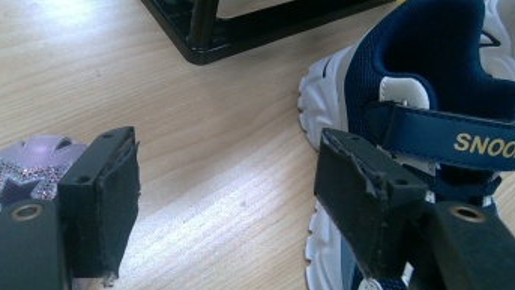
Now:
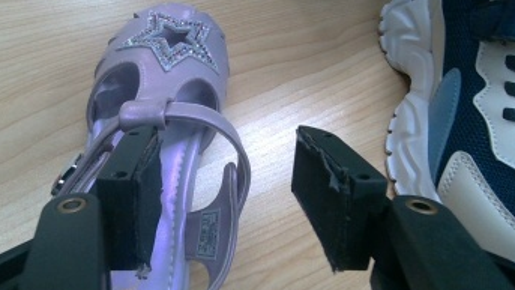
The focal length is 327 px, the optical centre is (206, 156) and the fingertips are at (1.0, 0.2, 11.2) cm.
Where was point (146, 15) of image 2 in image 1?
out of view
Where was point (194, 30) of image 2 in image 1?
[43, 182]
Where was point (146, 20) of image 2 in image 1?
out of view
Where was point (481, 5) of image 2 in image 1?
[373, 103]
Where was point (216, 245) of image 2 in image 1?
out of view
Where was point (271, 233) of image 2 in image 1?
out of view
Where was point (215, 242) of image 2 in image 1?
out of view
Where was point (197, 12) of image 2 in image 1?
[61, 146]
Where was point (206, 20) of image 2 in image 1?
[66, 158]
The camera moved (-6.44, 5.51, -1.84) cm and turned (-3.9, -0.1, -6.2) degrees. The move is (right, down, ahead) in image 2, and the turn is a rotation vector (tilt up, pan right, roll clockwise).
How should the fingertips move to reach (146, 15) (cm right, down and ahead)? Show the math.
Match in image 1: out of view, so can't triangulate
Depth by eye: about 16.4 cm
Right of the camera = (x - centre x) * depth / focal length = (146 - 206) * 16.4 / 327 = -3.0 cm
Down from the camera = (y - centre y) * depth / focal length = (15 - 156) * 16.4 / 327 = -7.1 cm
From the fingertips = (right, down, depth) - fingertips = (-3.0, -7.1, 16.4) - (1.0, 0.2, 11.2) = (-4.0, -7.3, 5.2) cm
Would the fingertips close on that exact spot? no
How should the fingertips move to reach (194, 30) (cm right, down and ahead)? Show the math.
Match in image 1: (43, 182)
Lens distortion: small
Without the rotation = (43, 182) rotated by (3.9, 0.1, 6.2) degrees = (43, 142)
Disparity in x = 43 - 194 = -151 px
Pixels from centre = 43 - 206 = -163 px
Depth = (focal length * move right - pixels from centre * move ahead) / disparity = (327 * (-6.44) - (-163) * (-1.84)) / (-151) = (-2105.88 - 299.92) / (-151) = -2405.8 / (-151) = 15.9 cm
Right of the camera = (x - centre x) * depth / focal length = (194 - 206) * 15.9 / 327 = -0.6 cm
Down from the camera = (y - centre y) * depth / focal length = (30 - 156) * 15.9 / 327 = -6.1 cm
From the fingertips = (right, down, depth) - fingertips = (-0.6, -6.1, 15.9) - (1.0, 0.2, 11.2) = (-1.6, -6.3, 4.7) cm
Would the fingertips close on that exact spot? no
